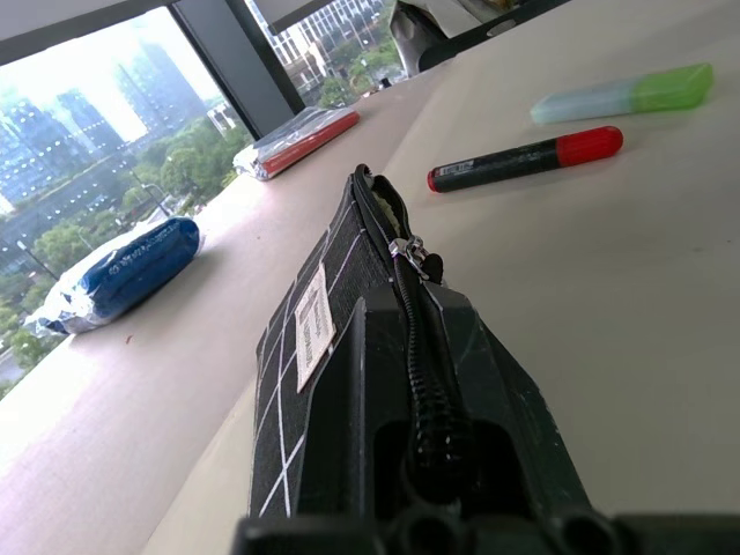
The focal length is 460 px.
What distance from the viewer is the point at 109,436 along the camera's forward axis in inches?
11.57

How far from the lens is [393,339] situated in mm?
74

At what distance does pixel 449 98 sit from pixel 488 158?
21.6 cm

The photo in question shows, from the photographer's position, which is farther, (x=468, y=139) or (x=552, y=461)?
(x=468, y=139)

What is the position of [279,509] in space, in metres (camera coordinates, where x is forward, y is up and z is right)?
(0.131, -0.065, -0.025)

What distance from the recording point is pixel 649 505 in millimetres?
123

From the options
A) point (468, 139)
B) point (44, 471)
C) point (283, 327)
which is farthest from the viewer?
point (468, 139)

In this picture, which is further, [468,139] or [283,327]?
[468,139]

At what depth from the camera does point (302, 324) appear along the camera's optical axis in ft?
0.585

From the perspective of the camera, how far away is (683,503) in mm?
120

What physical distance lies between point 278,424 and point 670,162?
222mm

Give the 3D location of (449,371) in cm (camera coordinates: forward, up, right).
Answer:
(6.9, -1.3, 1.2)

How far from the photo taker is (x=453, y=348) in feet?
0.233

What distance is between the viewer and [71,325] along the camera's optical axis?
523mm

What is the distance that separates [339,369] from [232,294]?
0.323 metres

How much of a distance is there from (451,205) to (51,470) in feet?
1.025

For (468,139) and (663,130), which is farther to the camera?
(468,139)

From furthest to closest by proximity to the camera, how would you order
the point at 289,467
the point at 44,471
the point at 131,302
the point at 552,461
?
the point at 131,302, the point at 44,471, the point at 289,467, the point at 552,461

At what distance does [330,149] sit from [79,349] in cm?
37.1

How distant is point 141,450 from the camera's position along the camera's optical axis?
0.853ft

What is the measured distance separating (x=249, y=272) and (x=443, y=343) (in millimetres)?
345

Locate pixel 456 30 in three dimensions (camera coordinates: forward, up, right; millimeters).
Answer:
(863, 480, 169)

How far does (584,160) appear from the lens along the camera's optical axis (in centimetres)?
26.1
